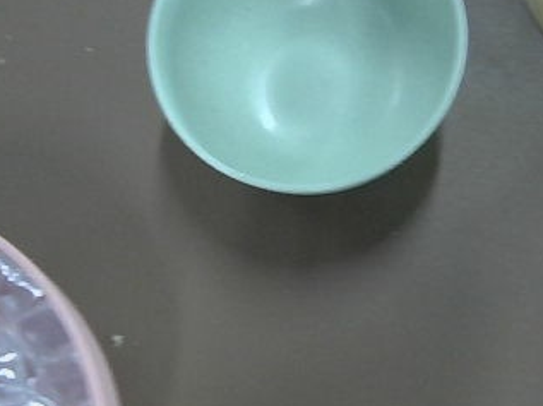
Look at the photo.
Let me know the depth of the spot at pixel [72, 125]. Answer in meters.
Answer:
0.406 metres
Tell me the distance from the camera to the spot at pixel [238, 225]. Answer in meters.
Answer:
0.379 metres
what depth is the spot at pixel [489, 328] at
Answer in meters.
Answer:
0.349 metres
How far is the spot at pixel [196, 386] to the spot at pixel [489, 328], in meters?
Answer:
0.137 metres
